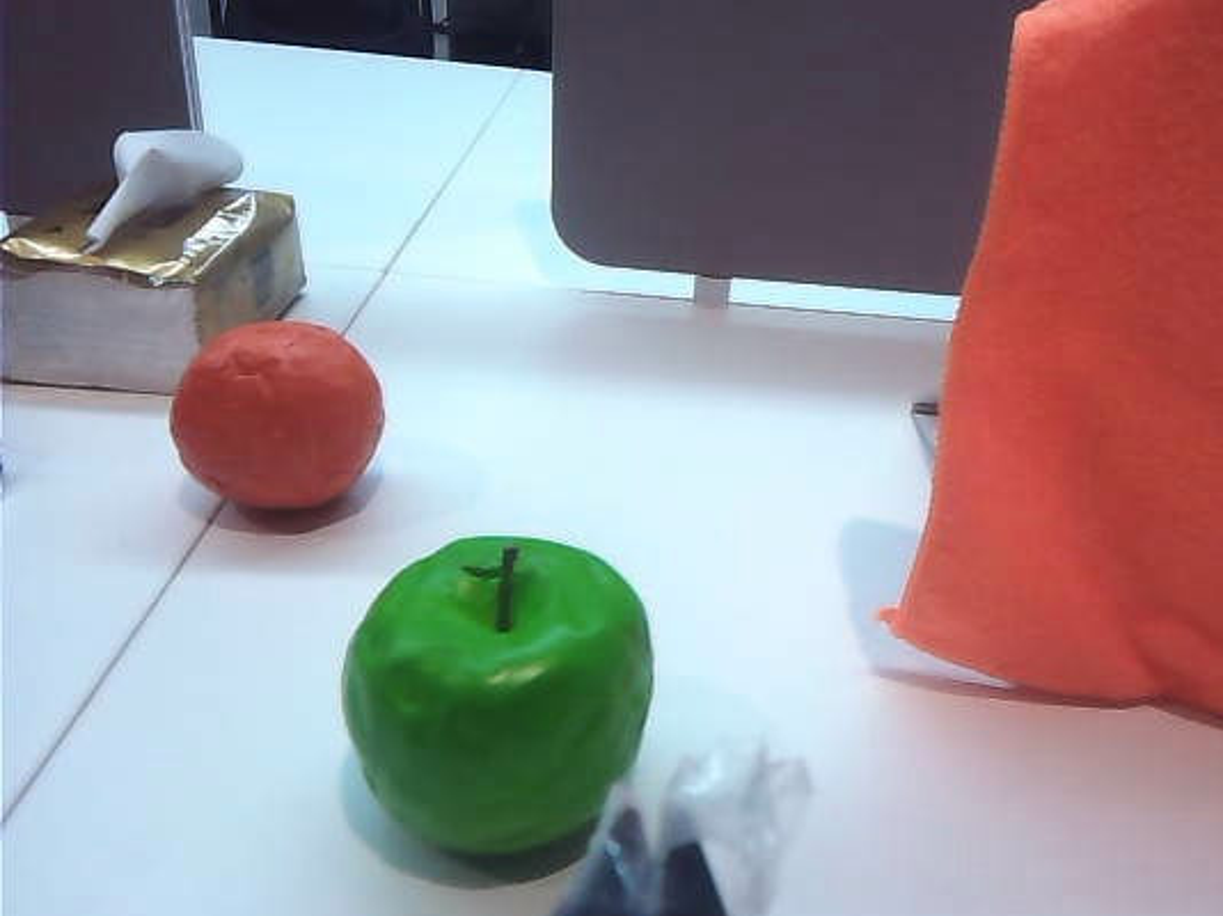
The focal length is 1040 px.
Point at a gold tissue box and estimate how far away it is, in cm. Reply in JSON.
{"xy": [152, 278], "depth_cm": 45.7}
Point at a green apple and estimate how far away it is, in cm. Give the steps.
Location: (498, 692)
Endpoints: (498, 537), (498, 855)
Size in pixels = 855 - 537 = 318 px
Actual size ≈ 8.2 cm
Distance = focal length * actual size / size in pixels = 1040 * 8.2 / 318 = 26.8 cm
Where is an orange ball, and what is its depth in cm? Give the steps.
Location: (275, 413)
Endpoints: (277, 321), (277, 511)
Size in pixels = 511 - 321 = 190 px
Actual size ≈ 7.1 cm
Distance = focal length * actual size / size in pixels = 1040 * 7.1 / 190 = 38.9 cm
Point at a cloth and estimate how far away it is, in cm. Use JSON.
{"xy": [1212, 346], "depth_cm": 31.0}
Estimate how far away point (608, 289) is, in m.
0.668
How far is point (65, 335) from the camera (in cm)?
46.6
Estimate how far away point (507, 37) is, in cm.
357.9
